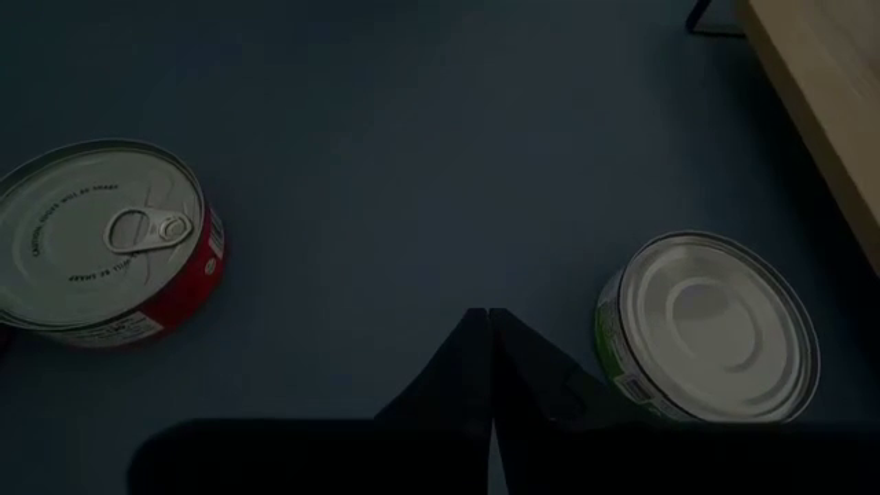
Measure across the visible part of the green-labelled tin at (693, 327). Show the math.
Actual size ≈ 8.8 cm
Endpoints: (596, 327), (813, 327)
Size in pixels = 813 - 596 = 217 px
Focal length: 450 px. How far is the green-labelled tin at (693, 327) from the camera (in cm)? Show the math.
Distance from the camera = focal length × actual size / size in pixels = 450 × 8.8 / 217 = 18.2 cm
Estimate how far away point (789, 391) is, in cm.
17.3
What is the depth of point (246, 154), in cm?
23.7
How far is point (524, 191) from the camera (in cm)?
24.5
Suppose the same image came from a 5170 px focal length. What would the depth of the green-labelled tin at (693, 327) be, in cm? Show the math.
Distance from the camera = focal length × actual size / size in pixels = 5170 × 8.8 / 217 = 209.7 cm
